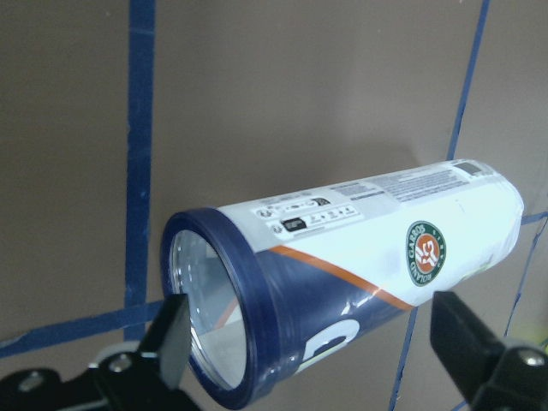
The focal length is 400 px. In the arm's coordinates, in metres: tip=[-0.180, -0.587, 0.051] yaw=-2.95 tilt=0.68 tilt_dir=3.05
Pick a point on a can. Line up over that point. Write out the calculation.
Can: at (288, 276)
Spot straight below the gripper: (309, 301)
Error right in the image ≈ -0.016 m
Error up in the image ≈ 0.022 m
Image right, in the arm's axes = (cos(yaw), sin(yaw)) = (cos(-2.95), sin(-2.95)) = (-0.982, -0.190)
Image up, in the arm's axes = (-sin(yaw), cos(yaw)) = (0.190, -0.982)
Move = error right · image right + error up · image up = -0.016 · (-0.982, -0.190) + 0.022 · (0.190, -0.982) = (0.020, -0.019) m
Target = tip + move = (-0.180, -0.587) + (0.020, -0.019) = (-0.160, -0.606) m
Distance to move = √(0.020² + (-0.019)²) = 0.028 m
Lined up already (within 0.02 m)? 0.028 ≥ 0.02, so no
